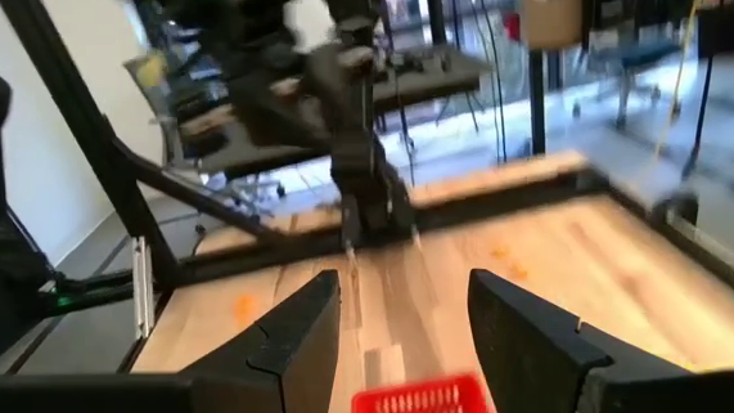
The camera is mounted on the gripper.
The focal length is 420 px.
Of point (320, 286) and point (553, 250), the camera is closer to point (320, 286).
Of point (693, 167) and point (365, 151), the camera is closer to point (365, 151).
Of point (684, 88) and point (438, 254), the camera is closer to point (438, 254).
From the lens, point (411, 142) is about 3343 millimeters away.
